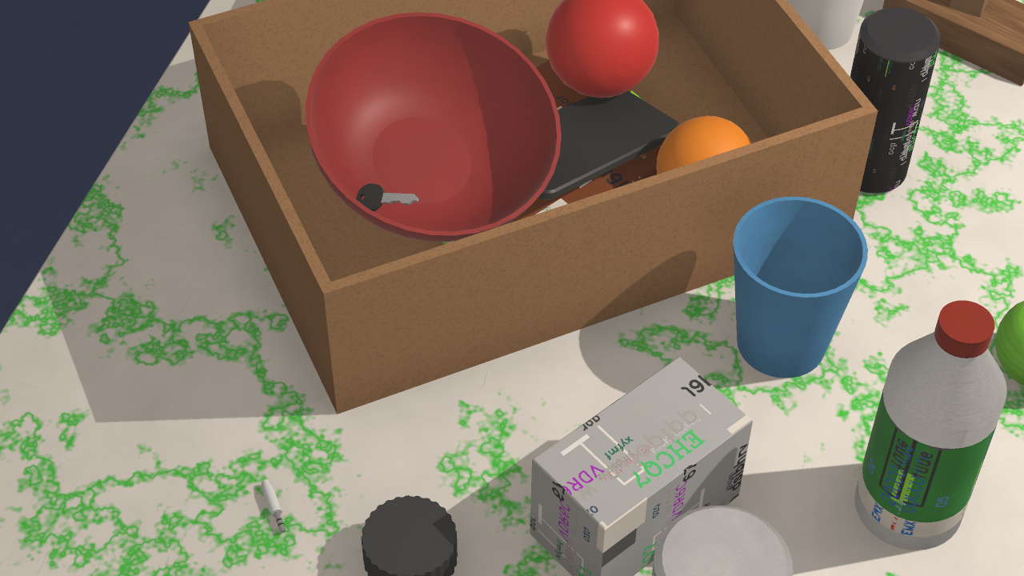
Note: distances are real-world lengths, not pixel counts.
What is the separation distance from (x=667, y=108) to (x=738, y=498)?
1.116 feet

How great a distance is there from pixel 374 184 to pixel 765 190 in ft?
0.832

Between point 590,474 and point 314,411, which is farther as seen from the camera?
point 314,411

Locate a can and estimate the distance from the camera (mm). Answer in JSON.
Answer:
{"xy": [894, 88], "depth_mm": 1201}

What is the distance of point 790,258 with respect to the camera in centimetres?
117.9

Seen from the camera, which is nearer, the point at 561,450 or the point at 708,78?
the point at 561,450

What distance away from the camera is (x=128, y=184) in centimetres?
128.4

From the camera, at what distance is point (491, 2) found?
1312mm

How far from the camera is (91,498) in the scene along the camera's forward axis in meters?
1.114

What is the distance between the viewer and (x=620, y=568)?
1.059 meters

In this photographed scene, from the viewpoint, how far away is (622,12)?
1249 millimetres

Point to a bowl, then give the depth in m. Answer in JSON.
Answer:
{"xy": [433, 125], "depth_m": 1.231}

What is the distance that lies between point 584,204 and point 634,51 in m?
0.186

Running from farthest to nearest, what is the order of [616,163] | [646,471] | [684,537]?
[616,163] → [646,471] → [684,537]

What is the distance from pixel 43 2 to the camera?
2754mm

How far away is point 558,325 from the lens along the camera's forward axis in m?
1.188

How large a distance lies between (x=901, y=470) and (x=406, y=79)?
42.9 cm

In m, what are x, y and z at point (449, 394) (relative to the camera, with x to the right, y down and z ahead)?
(-0.040, 0.069, 1.167)

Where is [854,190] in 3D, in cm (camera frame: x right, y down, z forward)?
(23.1, -6.6, 122.0)
